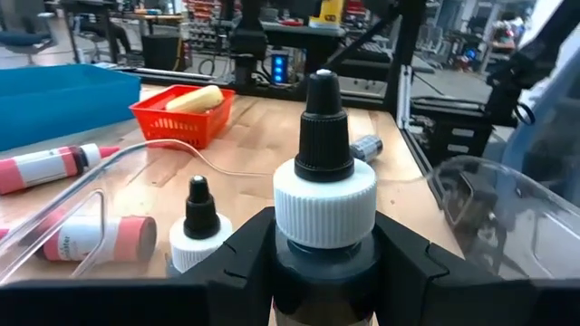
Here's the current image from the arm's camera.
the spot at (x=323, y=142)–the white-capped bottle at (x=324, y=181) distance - 10 mm
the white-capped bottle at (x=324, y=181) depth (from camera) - 75 mm
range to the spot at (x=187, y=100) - 408 mm
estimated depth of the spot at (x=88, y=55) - 4257 mm
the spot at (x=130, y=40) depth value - 4621 mm
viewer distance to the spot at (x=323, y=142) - 74 mm
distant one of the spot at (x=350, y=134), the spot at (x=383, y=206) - The spot at (x=350, y=134)
